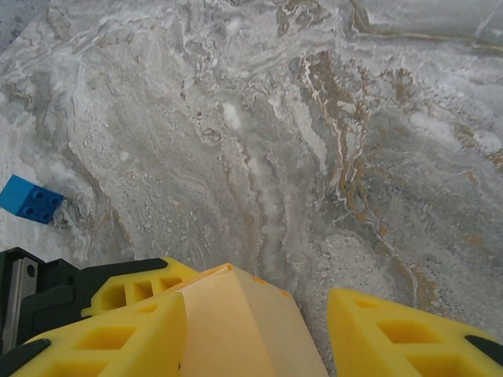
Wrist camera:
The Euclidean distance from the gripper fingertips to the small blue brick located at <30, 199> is 28 cm.
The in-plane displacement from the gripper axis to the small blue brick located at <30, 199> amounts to 20 cm left and 6 cm down.
